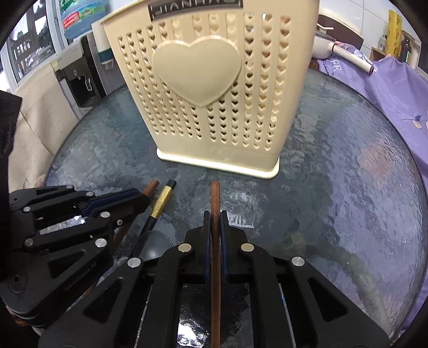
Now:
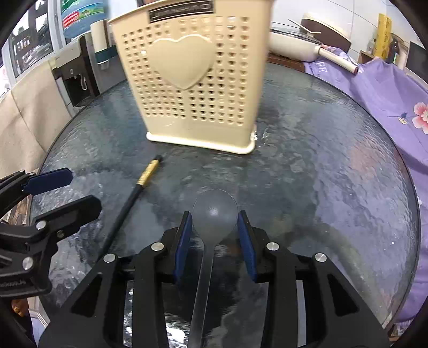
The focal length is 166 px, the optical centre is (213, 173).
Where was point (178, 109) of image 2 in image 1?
[193, 128]
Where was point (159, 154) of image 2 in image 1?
[171, 179]
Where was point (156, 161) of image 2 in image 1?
[169, 188]
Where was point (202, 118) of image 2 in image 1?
[223, 139]
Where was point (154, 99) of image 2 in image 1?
[163, 115]
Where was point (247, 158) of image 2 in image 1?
[272, 182]
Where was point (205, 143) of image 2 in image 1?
[225, 165]
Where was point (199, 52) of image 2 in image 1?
[221, 60]
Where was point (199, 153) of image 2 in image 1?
[218, 176]
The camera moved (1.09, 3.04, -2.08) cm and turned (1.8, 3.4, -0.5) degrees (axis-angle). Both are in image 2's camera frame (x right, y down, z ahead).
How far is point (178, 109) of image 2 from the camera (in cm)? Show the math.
In image 1: (193, 128)
Lens distortion: too large to triangulate
Depth by eye ≈ 15.4 cm
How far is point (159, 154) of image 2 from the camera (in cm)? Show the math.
In image 1: (171, 179)
Lens distortion: small
Corrected for the turn = (171, 179) rotated by (-1.8, -3.4, 0.5) degrees = (160, 184)
Shift in y = 184 - 154 = 30 px
Pixels from centre = 184 - 173 = 11 px
Depth = (focal length × move down - pixels from centre × move ahead) / shift = (166 × 3.04 - 11 × (-2.08)) / 30 = (504.64 - (-22.88)) / 30 = 527.52 / 30 = 17.6 cm
